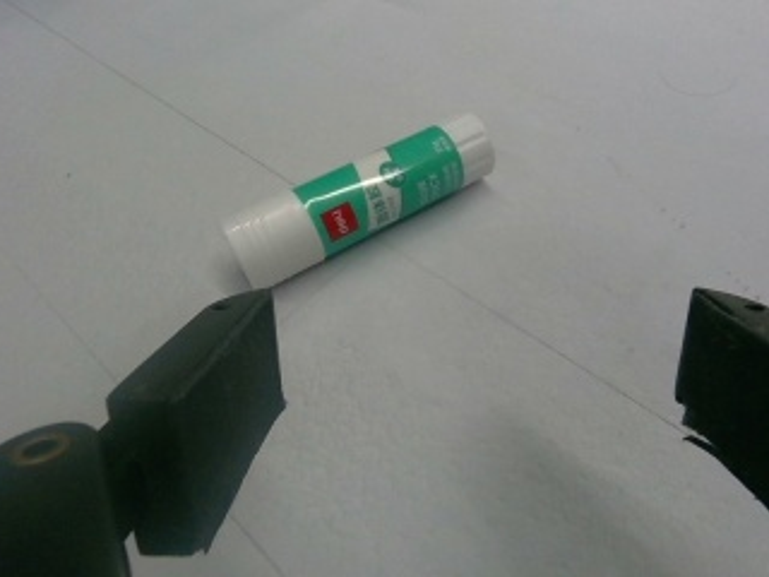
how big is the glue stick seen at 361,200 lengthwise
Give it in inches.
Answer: 3.7 in
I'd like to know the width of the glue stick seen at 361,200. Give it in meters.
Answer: 0.024 m
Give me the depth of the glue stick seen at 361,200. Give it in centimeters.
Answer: 17.2 cm
